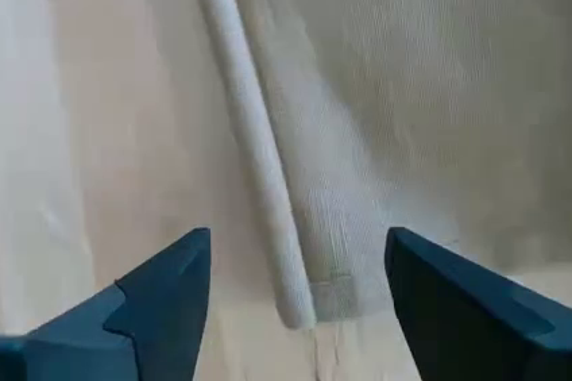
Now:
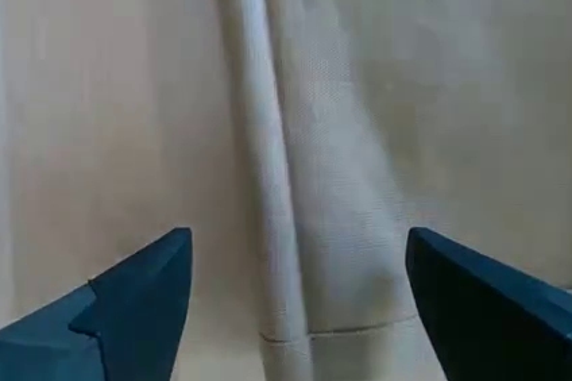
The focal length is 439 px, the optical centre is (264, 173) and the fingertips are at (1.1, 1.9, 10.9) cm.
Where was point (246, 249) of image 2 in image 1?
[255, 220]
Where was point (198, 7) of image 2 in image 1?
[197, 38]
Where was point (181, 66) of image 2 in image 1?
[191, 87]
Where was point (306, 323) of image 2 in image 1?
[306, 278]
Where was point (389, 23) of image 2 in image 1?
[346, 28]
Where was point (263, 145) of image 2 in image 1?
[260, 153]
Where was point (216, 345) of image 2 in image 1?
[242, 293]
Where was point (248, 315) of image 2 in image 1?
[263, 270]
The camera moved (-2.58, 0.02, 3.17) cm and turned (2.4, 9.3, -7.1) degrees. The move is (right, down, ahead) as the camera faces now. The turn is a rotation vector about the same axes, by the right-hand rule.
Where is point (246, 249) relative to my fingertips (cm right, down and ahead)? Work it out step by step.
In image 1: (255, 220)
Lens distortion: small
With the camera's turn undone = (255, 220) rotated by (-2.4, -9.3, 7.1) degrees = (176, 234)
Disparity in x = 176 - 246 = -70 px
Pixels from centre = 176 - 264 = -88 px
Depth = (focal length * move right - pixels from centre * move ahead) / disparity = (439 * (-2.58) - (-88) * 3.17) / (-70) = (-1132.62 - (-278.96)) / (-70) = -853.66 / (-70) = 12.2 cm
Right of the camera = (x - centre x) * depth / focal length = (246 - 264) * 12.2 / 439 = -0.5 cm
Down from the camera = (y - centre y) * depth / focal length = (249 - 173) * 12.2 / 439 = 2.1 cm
From the fingertips = (right, down, depth) - fingertips = (-0.5, 2.1, 12.2) - (1.1, 1.9, 10.9) = (-1.6, 0.2, 1.3) cm
Between the fingers? maybe
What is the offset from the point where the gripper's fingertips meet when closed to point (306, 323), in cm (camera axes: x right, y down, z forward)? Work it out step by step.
In image 1: (306, 278)
Lens distortion: small
With the camera's turn undone = (306, 278) rotated by (-2.4, -9.3, 7.1) degrees = (220, 298)
Disparity in x = 220 - 306 = -86 px
Pixels from centre = 220 - 264 = -44 px
Depth = (focal length * move right - pixels from centre * move ahead) / disparity = (439 * (-2.58) - (-44) * 3.17) / (-86) = (-1132.62 - (-139.48)) / (-86) = -993.14 / (-86) = 11.5 cm
Right of the camera = (x - centre x) * depth / focal length = (306 - 264) * 11.5 / 439 = 1.1 cm
Down from the camera = (y - centre y) * depth / focal length = (323 - 173) * 11.5 / 439 = 3.9 cm
From the fingertips = (right, down, depth) - fingertips = (1.1, 3.9, 11.5) - (1.1, 1.9, 10.9) = (0.0, 2.0, 0.6) cm
Between the fingers? no
